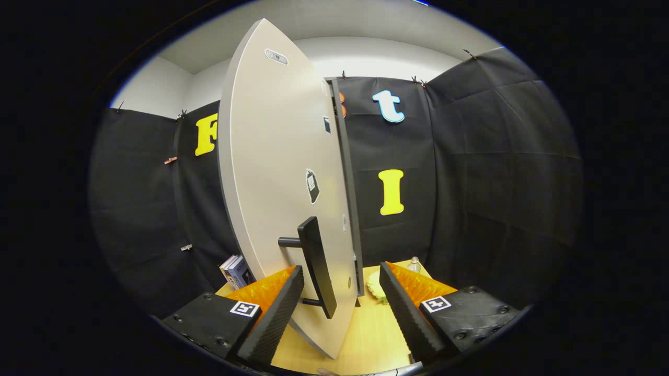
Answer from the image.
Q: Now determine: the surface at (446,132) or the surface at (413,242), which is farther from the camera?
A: The surface at (413,242).
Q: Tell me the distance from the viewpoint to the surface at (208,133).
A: 0.77 metres.
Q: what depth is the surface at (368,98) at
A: 0.93 metres.
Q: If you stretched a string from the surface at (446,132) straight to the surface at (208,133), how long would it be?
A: 1.50 metres.
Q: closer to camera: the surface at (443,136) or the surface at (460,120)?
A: The surface at (460,120).
